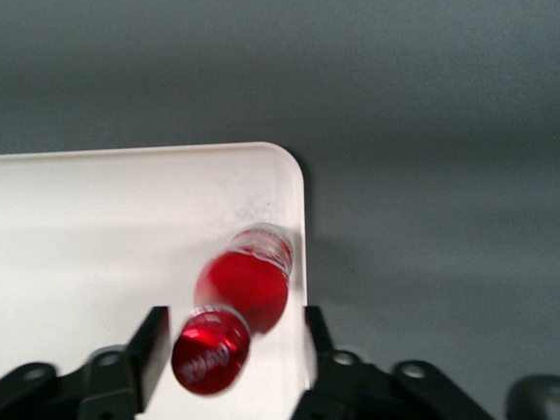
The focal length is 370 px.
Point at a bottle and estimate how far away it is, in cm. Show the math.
Pixel: (242, 286)
Edges: (197, 281), (266, 332)
Size in pixels = √((266 − 197)² + (332 − 281)²) = 86 px
Actual size ≈ 4.1 cm
Depth = focal length × actual size ÷ size in pixels = 370 × 4.1 ÷ 86 = 17.6 cm
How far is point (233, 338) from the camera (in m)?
0.126
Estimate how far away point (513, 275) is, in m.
0.295
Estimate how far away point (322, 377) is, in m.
0.096
